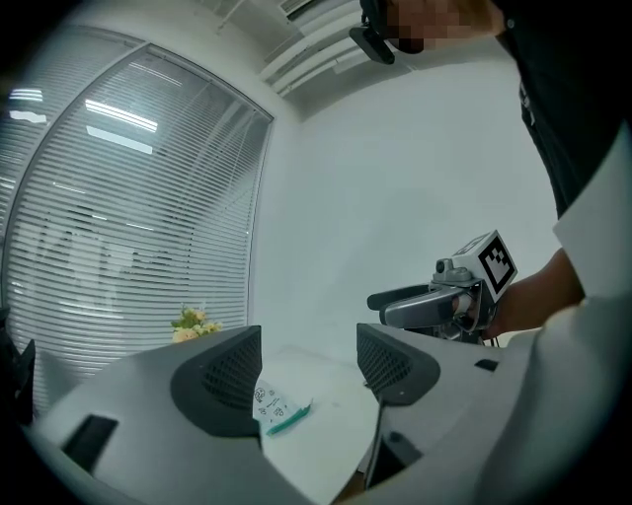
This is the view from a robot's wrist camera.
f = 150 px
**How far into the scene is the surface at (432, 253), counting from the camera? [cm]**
51.5 cm

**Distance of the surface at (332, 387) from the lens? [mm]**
465 mm

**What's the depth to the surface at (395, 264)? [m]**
0.597 m

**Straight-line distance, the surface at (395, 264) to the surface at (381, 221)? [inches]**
8.4 in

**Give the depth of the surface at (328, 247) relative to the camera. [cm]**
80.6 cm

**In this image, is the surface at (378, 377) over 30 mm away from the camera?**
yes

